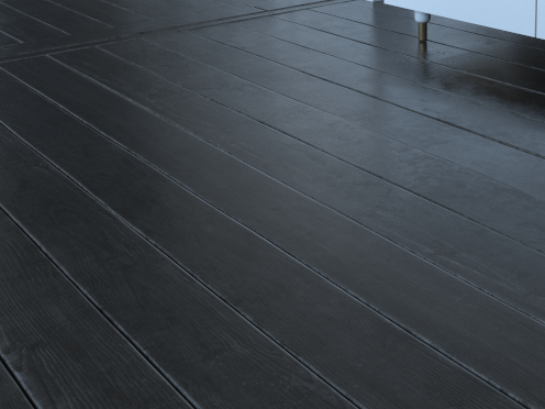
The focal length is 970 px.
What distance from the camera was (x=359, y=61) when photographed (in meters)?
2.86

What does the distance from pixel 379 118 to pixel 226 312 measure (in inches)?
38.4

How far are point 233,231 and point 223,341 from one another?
37cm

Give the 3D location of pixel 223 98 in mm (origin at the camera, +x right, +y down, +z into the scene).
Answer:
(-127, -276, 2548)

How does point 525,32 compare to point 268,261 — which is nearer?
point 268,261

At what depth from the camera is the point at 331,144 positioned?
7.24 feet

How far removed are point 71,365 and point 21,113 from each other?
1.21 m

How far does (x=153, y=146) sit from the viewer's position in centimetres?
222

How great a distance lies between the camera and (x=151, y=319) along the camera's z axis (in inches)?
59.7

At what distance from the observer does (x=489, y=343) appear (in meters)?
1.45

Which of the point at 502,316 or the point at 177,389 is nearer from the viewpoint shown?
the point at 177,389

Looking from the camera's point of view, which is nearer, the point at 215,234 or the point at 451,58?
the point at 215,234

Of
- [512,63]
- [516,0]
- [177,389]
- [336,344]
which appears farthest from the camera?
[512,63]

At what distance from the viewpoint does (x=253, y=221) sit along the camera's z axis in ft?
6.03

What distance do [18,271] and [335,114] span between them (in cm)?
100

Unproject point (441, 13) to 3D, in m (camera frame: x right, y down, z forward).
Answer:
(0.50, -0.55, 2.83)

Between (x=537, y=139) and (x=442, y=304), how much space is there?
79 cm

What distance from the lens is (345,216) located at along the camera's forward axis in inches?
73.1

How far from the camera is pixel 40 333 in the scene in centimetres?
148

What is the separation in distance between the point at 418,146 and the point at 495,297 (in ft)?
2.19

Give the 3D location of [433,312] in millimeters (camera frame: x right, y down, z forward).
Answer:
(238, 156, 1530)

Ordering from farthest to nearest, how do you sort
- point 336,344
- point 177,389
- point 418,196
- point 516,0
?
point 516,0, point 418,196, point 336,344, point 177,389

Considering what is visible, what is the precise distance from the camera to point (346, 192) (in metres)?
1.95
